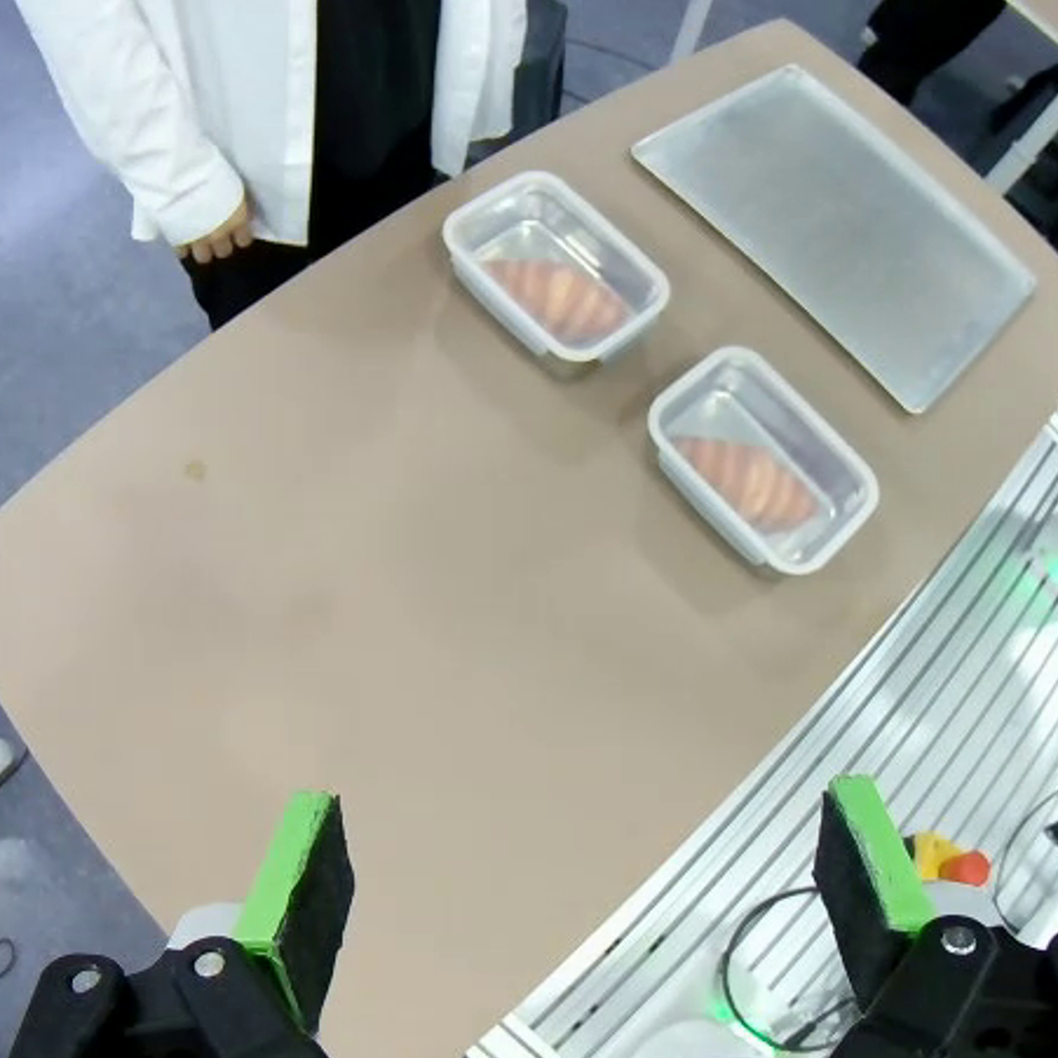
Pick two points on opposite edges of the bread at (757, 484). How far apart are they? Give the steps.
Physical size ≈ 10.7 cm
Edge pixels: (712, 438), (798, 525)
Apparent size = √((798 − 712)² + (525 − 438)²) = 122 px
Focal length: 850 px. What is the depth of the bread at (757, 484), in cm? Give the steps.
Distance from the camera = focal length × physical size ÷ apparent size = 850 × 10.7 ÷ 122 = 74.5 cm
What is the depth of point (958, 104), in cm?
226.2
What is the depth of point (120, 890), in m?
1.331
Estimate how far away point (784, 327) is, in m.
0.802
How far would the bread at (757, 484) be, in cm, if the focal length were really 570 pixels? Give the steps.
Distance from the camera = focal length × physical size ÷ apparent size = 570 × 10.7 ÷ 122 = 50.0 cm
